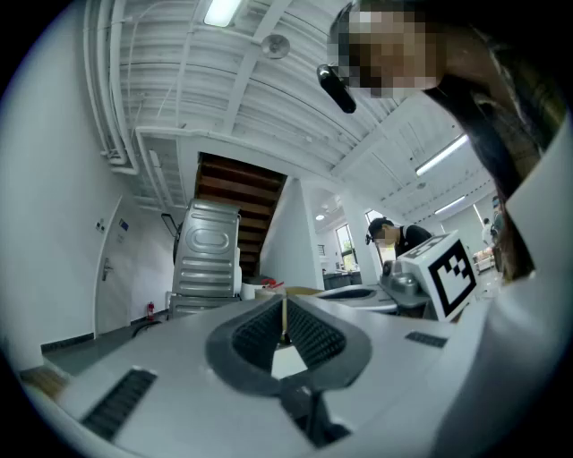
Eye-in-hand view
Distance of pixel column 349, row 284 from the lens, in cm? 167.8 cm or so.
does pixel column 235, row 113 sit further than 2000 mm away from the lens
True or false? false
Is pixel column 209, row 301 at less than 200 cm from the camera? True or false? true
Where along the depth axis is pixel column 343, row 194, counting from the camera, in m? Roughly 2.114 m.
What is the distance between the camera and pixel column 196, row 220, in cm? The camera is 100.3 cm from pixel column 196, row 220.
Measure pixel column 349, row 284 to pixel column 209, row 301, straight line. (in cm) ~166.5 cm
